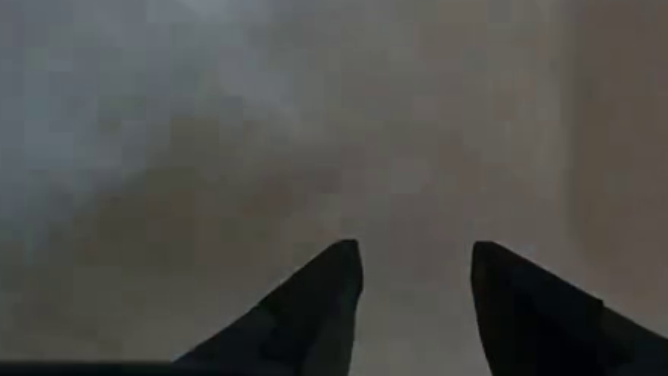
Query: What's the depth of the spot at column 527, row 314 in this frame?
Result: 7.6 centimetres
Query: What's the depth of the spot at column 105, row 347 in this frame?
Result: 11.2 centimetres
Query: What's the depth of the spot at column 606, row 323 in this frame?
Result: 6.6 centimetres
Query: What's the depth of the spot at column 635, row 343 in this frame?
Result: 6.0 centimetres
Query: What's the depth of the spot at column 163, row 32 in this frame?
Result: 10.9 centimetres
